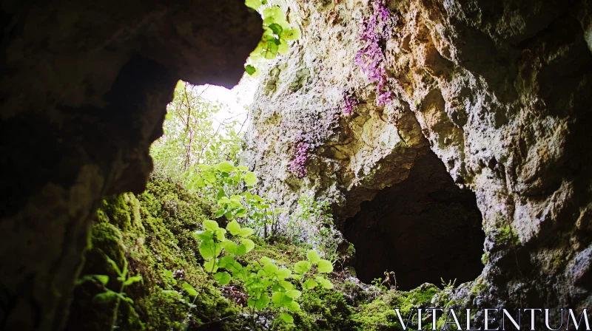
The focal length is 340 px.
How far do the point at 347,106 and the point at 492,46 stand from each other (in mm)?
2927

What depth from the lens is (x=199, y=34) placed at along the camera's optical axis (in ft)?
5.84

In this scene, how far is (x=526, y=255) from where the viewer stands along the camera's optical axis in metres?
3.34

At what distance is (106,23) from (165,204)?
113 inches

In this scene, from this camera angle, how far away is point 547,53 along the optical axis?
10.0 feet

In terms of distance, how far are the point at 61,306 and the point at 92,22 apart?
1.10 m

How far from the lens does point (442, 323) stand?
3598mm

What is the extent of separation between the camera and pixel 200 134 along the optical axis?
699 cm

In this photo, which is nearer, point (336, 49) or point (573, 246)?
point (573, 246)

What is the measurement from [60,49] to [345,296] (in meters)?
4.05

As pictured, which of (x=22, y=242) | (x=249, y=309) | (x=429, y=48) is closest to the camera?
(x=22, y=242)

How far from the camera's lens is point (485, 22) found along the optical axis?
3.30 m

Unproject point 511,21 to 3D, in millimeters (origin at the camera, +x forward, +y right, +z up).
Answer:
(3123, 1968, 1313)

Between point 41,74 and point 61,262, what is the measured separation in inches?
27.7

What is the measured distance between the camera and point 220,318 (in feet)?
8.61

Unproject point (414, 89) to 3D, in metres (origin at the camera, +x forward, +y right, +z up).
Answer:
(4.79, 1.65, 1.06)

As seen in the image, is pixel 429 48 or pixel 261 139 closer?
pixel 429 48

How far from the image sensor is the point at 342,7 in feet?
19.4

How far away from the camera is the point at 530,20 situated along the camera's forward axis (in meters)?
2.99

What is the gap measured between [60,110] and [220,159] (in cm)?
634

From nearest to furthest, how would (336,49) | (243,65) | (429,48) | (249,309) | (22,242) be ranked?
(22,242) < (243,65) < (249,309) < (429,48) < (336,49)

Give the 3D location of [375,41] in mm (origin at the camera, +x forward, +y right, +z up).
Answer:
(5266, 1224, 1907)

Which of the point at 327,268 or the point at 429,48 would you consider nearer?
the point at 327,268
